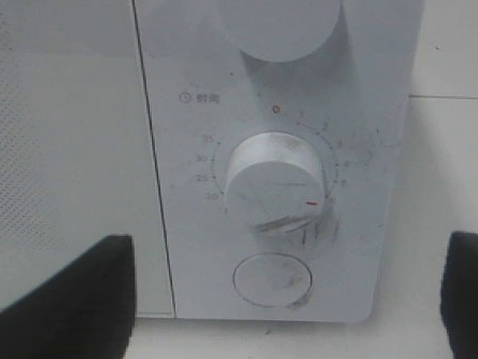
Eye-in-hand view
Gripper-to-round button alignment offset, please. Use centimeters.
left by 0.5cm / down by 7.8cm

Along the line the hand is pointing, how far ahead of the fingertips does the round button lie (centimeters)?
10.3cm

